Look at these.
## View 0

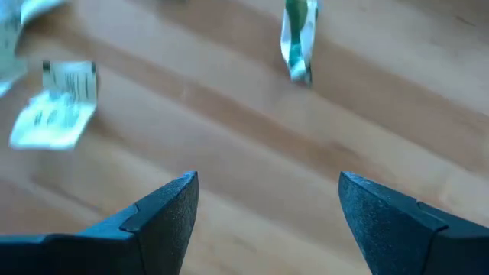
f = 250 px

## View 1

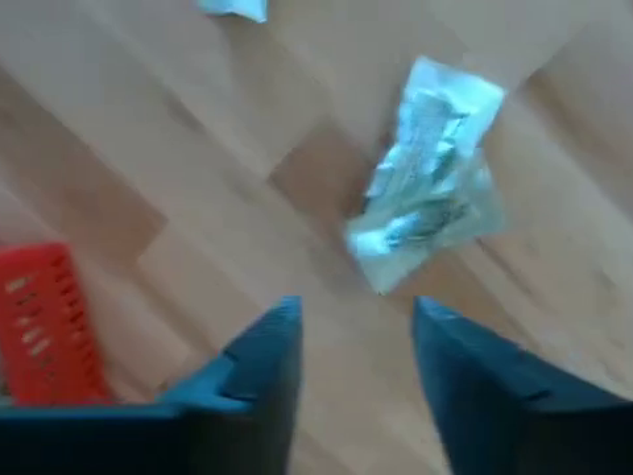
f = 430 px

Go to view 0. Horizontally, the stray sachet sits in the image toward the left.
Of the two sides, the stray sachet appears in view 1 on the right.
